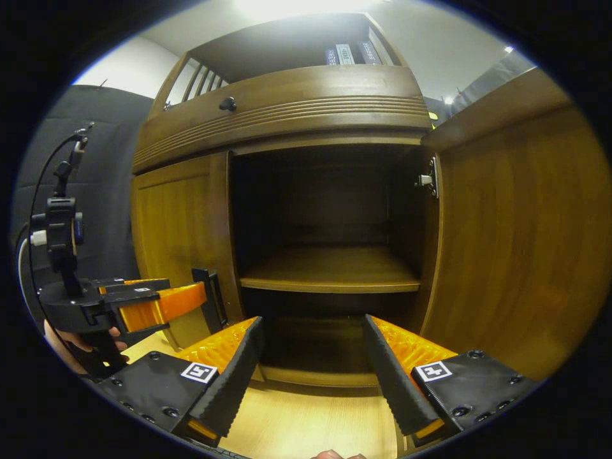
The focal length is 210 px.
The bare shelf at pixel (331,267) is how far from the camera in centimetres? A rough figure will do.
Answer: It's 34 cm away.
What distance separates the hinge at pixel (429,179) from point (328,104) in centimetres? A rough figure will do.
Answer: roughly 17 cm
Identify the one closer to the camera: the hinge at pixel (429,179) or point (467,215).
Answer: Looks like point (467,215).
